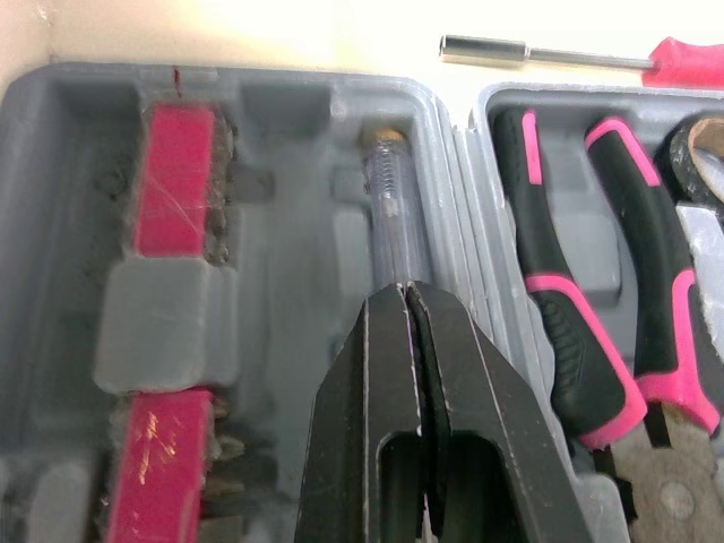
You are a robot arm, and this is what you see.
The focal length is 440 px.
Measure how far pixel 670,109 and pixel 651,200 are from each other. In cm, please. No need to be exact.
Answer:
Approximately 4 centimeters
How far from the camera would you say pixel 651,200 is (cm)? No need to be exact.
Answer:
Approximately 13 centimeters
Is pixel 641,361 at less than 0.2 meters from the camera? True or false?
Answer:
True
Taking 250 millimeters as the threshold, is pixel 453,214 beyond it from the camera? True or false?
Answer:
False
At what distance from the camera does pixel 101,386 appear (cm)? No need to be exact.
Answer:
Approximately 9 centimeters
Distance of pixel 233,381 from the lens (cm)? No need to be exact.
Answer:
Approximately 10 centimeters
